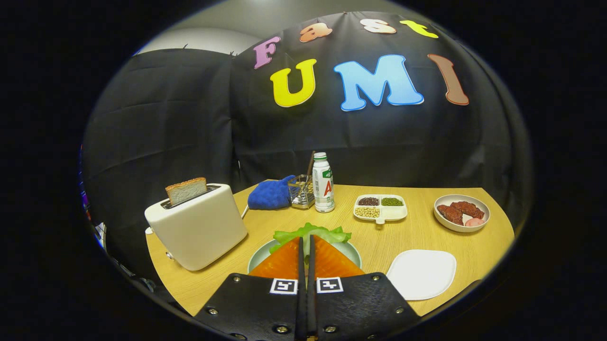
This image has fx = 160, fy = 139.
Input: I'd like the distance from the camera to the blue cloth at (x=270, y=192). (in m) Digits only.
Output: 0.563
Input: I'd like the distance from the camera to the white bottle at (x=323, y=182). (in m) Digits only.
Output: 0.459
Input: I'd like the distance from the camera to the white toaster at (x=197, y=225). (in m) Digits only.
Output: 0.237
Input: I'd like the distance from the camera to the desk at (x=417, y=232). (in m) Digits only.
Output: 0.293
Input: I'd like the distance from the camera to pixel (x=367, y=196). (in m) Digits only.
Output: 0.533
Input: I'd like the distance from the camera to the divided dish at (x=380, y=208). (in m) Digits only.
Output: 0.427
